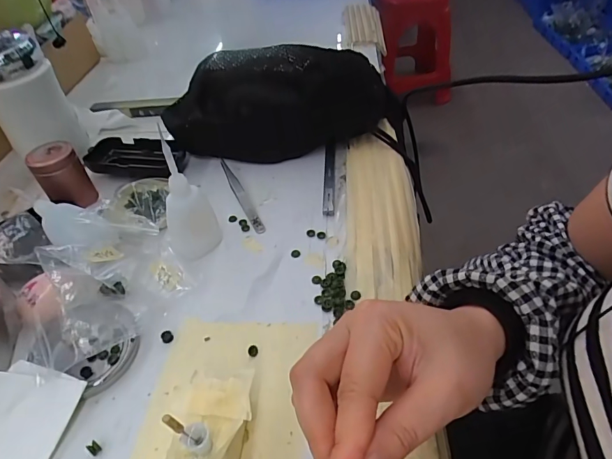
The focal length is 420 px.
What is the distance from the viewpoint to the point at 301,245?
0.39 metres

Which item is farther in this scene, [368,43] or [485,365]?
[368,43]

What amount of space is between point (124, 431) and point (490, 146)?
1759mm

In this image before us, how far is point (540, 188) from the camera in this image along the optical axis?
69.18 inches

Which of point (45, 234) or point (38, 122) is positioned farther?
point (38, 122)

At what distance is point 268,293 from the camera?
35.0cm

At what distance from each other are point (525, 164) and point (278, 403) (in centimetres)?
178.3

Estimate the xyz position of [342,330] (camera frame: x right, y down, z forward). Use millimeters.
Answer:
(19, 52, 214)

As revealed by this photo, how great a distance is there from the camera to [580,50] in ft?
7.38

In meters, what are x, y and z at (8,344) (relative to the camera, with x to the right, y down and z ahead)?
(-0.232, 0.090, 0.325)

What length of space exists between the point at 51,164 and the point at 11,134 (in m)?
0.10

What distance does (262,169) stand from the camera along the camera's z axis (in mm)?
476

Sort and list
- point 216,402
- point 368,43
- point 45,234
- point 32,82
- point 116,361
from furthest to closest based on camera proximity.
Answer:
1. point 368,43
2. point 32,82
3. point 45,234
4. point 116,361
5. point 216,402

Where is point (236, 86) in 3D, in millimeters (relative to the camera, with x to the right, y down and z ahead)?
(-79, -162, 469)

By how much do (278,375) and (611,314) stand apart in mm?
206

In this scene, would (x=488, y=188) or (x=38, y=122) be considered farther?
(x=488, y=188)

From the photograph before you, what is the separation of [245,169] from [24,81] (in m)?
0.24

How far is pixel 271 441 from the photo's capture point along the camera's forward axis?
0.27m

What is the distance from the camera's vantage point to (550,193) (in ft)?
5.75

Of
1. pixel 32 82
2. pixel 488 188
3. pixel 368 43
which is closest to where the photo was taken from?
pixel 32 82

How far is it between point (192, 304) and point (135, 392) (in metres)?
0.08

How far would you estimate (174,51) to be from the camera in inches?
42.35

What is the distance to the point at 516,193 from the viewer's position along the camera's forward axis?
69.05 inches
